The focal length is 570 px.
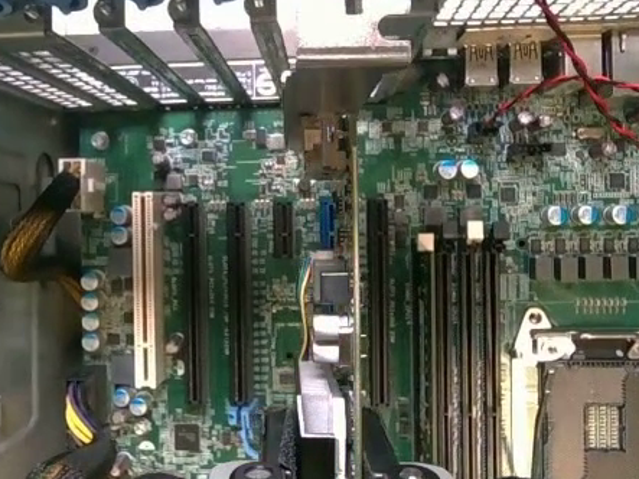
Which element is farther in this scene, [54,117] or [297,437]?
[54,117]

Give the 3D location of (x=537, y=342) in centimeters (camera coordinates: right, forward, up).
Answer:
(9.3, 25.2, -4.4)

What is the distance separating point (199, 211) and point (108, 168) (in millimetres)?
49

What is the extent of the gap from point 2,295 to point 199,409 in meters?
0.100

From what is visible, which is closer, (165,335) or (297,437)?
(297,437)

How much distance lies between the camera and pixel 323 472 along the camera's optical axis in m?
0.120

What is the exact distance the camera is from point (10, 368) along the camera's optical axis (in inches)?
8.38

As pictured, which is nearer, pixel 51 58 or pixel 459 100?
pixel 51 58

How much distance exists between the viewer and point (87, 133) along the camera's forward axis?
0.255 metres

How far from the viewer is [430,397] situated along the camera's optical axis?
25.4 centimetres

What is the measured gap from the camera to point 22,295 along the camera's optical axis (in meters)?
0.221

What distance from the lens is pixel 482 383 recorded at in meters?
0.256

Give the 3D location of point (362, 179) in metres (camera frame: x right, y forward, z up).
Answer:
(0.019, 0.255, 0.027)

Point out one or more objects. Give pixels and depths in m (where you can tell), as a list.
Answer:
- gpu [333,295]
- green motherboard [495,150]: 0.253 m

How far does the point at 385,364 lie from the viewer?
250 mm

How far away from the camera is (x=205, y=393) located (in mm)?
257

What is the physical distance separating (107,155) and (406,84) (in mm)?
139

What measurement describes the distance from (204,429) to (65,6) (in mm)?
190
